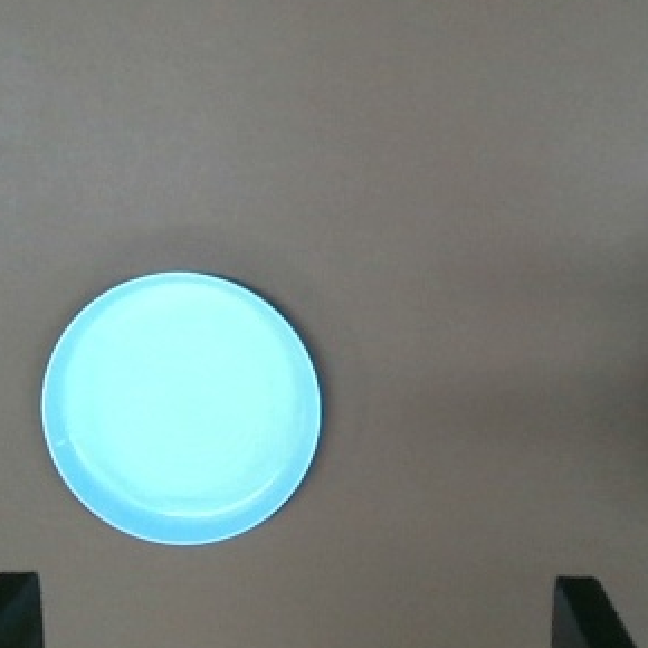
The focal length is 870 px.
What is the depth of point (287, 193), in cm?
58.0
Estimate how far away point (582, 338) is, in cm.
59.2
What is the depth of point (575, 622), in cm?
13.4
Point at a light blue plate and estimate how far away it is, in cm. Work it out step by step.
Location: (182, 383)
Endpoints: (43, 408), (320, 408)
Apparent span = 320 - 43 = 277 px
True span: about 18.7 cm
Distance from the camera = focal length * true span / apparent span = 870 * 18.7 / 277 = 58.7 cm
